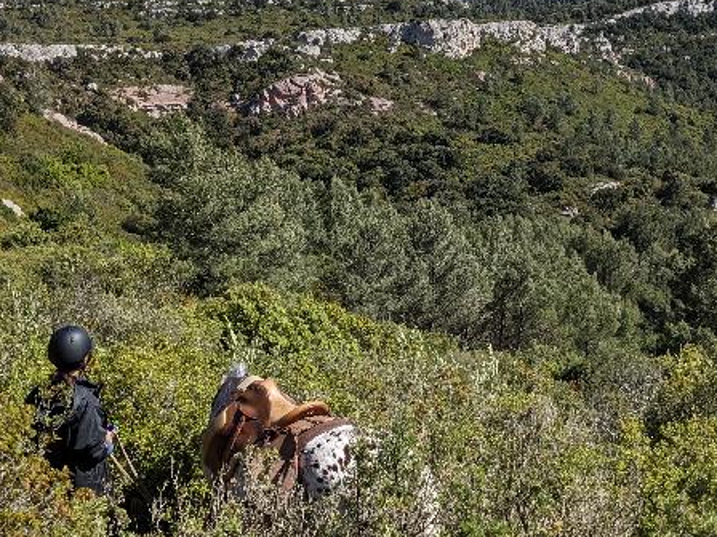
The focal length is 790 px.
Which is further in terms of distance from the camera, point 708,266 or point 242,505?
point 708,266

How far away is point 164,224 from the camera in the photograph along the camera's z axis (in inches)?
1323

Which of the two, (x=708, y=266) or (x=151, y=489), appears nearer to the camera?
(x=151, y=489)

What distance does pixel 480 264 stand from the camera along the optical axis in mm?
46169

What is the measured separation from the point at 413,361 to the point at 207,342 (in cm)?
491

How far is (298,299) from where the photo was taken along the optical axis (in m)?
20.0

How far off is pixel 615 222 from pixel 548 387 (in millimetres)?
63821

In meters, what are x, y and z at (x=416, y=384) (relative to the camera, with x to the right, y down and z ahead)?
(0.78, 1.47, 10.18)

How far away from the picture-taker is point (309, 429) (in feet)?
28.6

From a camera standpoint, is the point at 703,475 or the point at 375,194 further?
the point at 375,194

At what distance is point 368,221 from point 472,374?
3362 cm

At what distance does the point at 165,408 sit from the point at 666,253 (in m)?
57.0

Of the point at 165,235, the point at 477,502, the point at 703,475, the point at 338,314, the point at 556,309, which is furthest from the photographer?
the point at 556,309

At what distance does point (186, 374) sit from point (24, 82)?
68497 millimetres

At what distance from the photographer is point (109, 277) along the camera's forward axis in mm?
23262

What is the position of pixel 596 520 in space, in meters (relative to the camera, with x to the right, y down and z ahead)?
(2.22, 2.34, 7.24)

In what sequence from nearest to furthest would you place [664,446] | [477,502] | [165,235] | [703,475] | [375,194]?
[477,502] < [703,475] < [664,446] < [165,235] < [375,194]

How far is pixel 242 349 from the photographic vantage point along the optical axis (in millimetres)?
14770

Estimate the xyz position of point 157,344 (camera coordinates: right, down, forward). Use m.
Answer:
(-3.25, 1.23, 13.98)

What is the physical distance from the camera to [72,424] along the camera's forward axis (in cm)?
844

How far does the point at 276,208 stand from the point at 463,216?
34820 millimetres

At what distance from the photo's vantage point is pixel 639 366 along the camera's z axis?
2597 cm

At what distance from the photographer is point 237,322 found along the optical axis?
18.1 metres
